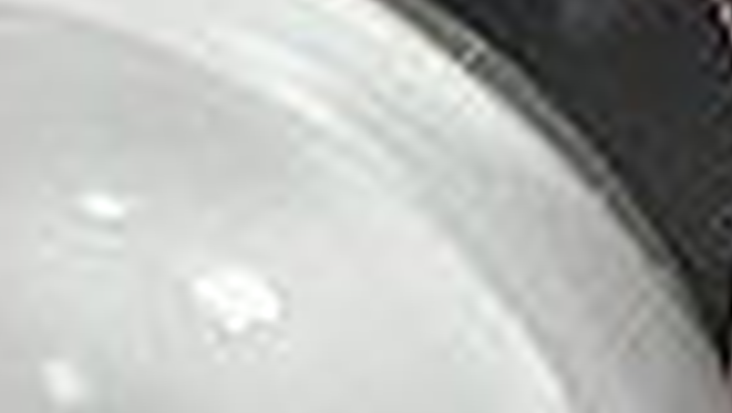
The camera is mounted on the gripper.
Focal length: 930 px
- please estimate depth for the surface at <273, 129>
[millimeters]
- Approx. 170 millimeters
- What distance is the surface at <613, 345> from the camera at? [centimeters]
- Approx. 14.0 centimeters
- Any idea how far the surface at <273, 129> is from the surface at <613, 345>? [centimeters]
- Approx. 7.1 centimeters
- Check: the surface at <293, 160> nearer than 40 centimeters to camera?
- Yes
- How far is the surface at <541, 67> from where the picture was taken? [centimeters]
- Approx. 54.3 centimeters
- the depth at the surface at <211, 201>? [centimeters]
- Approx. 17.7 centimeters
